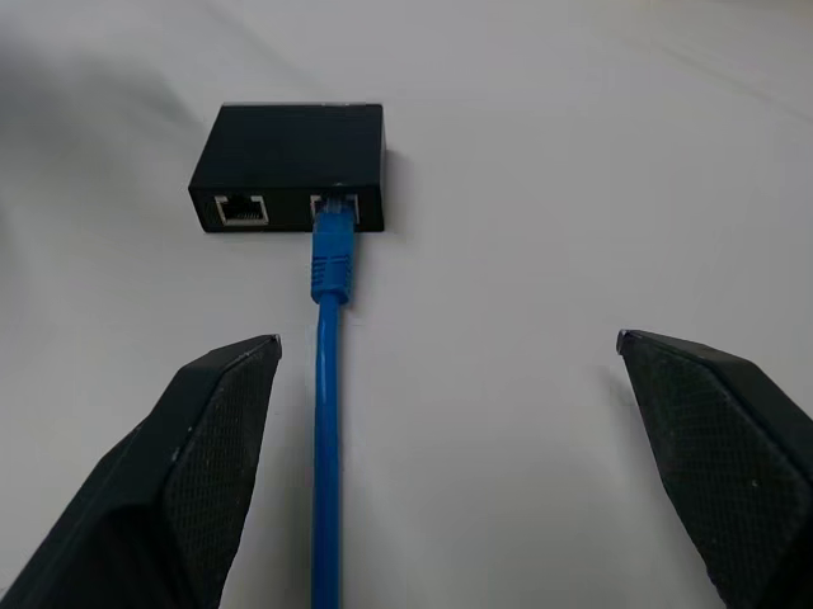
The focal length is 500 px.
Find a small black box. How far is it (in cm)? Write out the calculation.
Location: (272, 161)
Endpoints: (196, 168), (382, 168)
Size in pixels = 382 - 196 = 186 px
Real size ~ 5.5 cm
Distance from the camera = focal length * real size / size in pixels = 500 * 5.5 / 186 = 14.8 cm
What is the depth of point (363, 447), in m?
0.112
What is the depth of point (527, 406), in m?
0.119
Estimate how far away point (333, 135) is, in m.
0.157
